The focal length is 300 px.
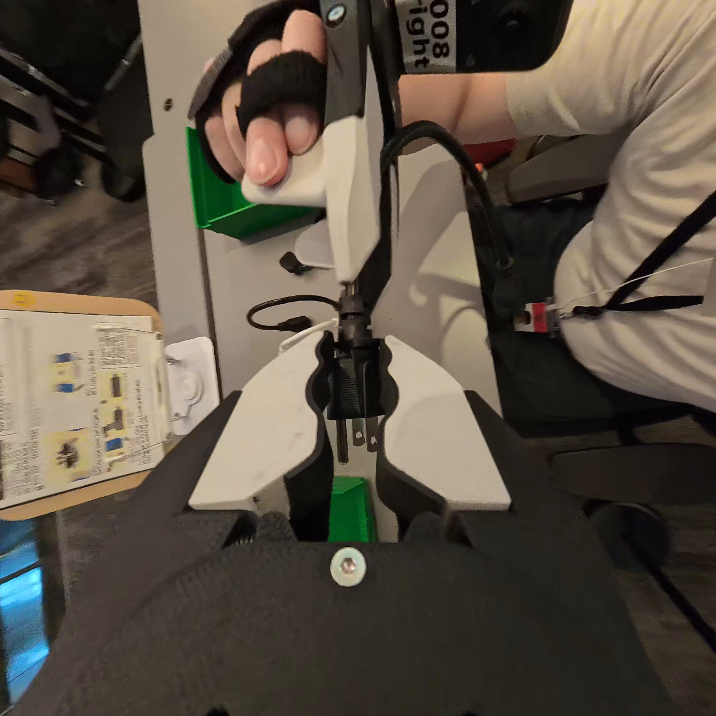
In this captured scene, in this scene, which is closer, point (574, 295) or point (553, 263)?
point (574, 295)

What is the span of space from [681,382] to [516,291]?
10.71 inches

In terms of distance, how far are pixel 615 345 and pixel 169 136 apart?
3.479 feet

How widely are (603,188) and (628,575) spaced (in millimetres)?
1223

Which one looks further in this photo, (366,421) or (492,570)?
(366,421)

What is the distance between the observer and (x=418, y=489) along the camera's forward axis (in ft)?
0.22

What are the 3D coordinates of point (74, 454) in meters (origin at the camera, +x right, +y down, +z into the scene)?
(-0.449, 0.152, 0.477)

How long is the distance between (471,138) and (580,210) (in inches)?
12.91

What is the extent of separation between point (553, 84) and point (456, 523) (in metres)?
0.42

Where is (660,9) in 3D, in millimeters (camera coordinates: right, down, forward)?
(246, -284, 245)

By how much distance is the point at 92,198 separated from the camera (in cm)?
201.8

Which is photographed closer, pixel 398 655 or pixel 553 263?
pixel 398 655

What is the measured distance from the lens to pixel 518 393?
60.0cm

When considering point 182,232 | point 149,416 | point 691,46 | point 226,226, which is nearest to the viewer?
point 691,46

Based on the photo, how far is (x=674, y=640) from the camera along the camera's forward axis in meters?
0.96

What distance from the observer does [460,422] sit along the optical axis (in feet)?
0.27

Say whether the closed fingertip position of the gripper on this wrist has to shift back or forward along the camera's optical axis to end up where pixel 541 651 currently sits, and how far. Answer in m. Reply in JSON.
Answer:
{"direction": "back", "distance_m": 0.103}

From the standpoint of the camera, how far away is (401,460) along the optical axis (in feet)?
0.24

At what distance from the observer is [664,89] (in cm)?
27.2

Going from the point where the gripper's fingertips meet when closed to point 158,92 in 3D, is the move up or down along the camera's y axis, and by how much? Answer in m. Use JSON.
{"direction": "up", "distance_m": 0.703}

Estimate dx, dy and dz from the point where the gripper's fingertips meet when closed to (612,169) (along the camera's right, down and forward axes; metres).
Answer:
(0.314, -0.224, 0.226)

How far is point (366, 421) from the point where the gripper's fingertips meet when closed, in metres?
0.04

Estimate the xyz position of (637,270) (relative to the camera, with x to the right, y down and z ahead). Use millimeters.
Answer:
(330, -103, 355)

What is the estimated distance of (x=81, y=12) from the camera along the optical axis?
1072 mm

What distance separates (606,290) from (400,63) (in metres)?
0.41

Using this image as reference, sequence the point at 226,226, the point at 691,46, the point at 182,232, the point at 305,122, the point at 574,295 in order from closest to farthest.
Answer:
the point at 305,122 → the point at 691,46 → the point at 574,295 → the point at 226,226 → the point at 182,232

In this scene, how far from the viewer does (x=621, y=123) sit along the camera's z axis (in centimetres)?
31.4
